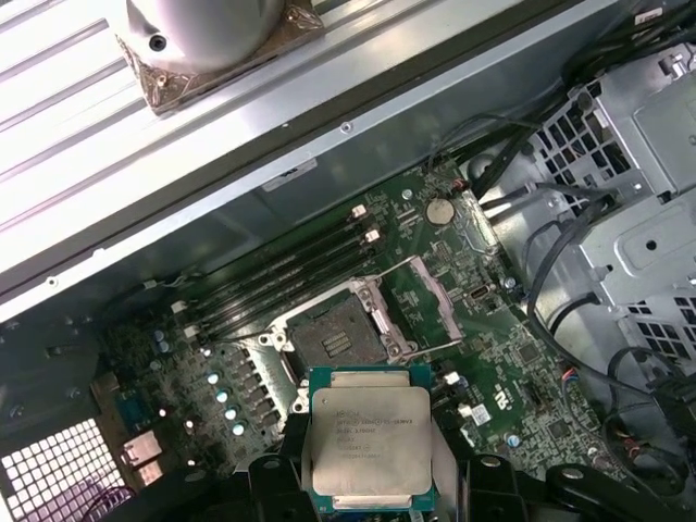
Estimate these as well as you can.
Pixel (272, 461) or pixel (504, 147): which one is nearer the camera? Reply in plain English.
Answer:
Pixel (272, 461) sits closer.
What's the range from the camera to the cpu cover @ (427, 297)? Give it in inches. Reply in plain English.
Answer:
Depth: 12.7 inches.
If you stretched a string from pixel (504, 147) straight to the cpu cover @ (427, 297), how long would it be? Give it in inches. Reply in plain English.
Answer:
My estimate is 5.3 inches.
